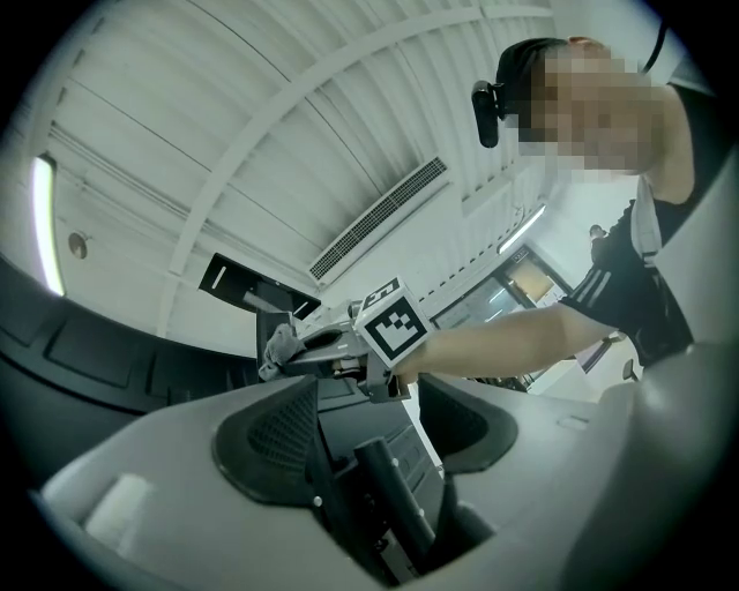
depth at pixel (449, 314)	141.6 in
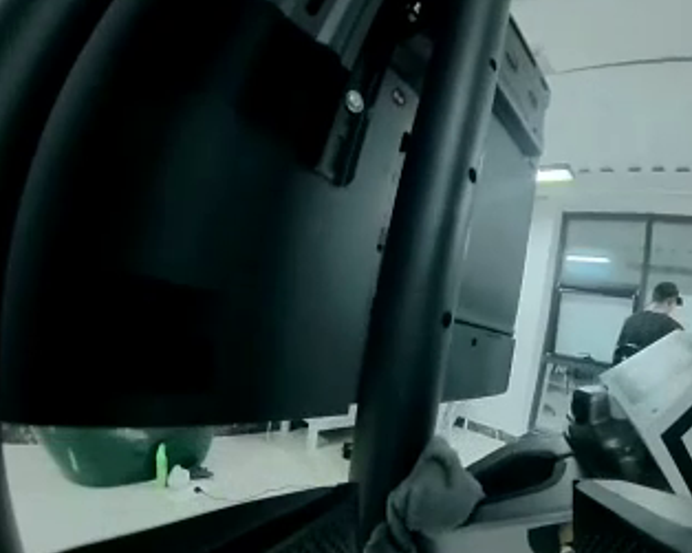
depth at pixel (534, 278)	128.2 in
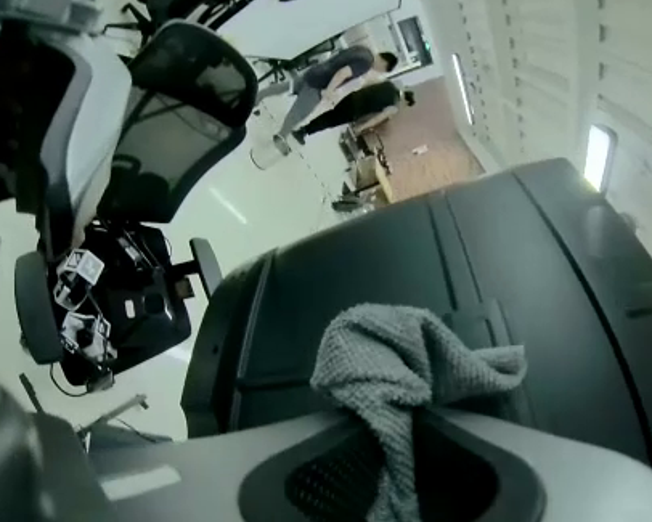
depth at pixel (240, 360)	14.4 in
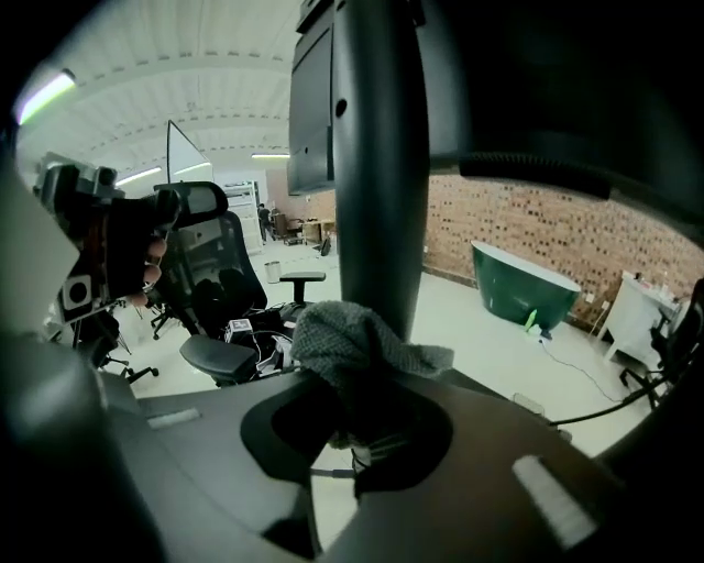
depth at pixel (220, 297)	23.1 in
